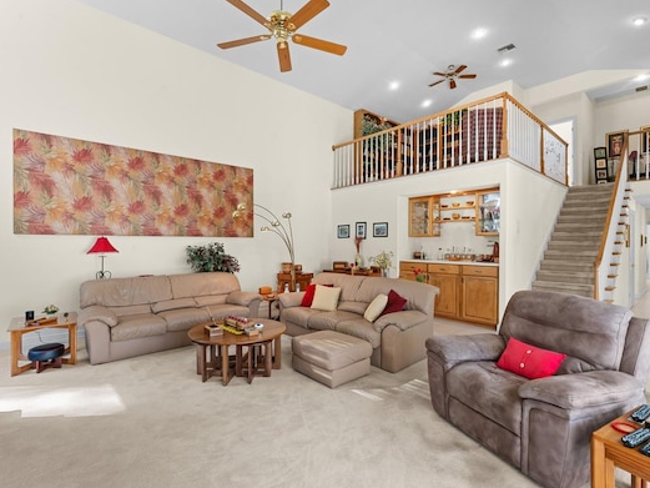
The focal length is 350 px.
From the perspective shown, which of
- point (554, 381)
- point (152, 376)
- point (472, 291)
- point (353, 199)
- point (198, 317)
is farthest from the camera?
point (353, 199)

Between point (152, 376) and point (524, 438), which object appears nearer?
point (524, 438)

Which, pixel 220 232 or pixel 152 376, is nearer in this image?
pixel 152 376

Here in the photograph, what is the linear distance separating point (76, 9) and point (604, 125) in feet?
37.5

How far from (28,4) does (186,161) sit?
8.62ft

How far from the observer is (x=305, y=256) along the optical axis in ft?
24.9

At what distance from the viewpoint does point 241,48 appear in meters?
6.04

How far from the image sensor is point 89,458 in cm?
216

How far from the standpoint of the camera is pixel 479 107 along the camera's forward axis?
584cm

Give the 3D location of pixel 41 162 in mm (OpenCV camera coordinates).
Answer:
(-3726, -1063, 4588)

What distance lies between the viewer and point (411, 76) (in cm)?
766

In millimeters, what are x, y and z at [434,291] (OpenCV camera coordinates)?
(1301, 566, 4164)

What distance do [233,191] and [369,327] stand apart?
3882 millimetres

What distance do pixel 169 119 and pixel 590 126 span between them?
9671mm

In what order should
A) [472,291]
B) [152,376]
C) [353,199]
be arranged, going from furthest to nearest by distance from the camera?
1. [353,199]
2. [472,291]
3. [152,376]

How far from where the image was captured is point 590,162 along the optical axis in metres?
8.70

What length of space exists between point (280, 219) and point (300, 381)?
430 cm

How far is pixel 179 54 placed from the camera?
576 centimetres

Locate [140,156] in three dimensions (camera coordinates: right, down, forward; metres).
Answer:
(-2.86, -1.35, 5.41)

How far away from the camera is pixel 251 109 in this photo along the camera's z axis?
6.72m

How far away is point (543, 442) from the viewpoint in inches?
74.4

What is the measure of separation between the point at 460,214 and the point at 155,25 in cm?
611

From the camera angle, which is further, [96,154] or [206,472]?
[96,154]
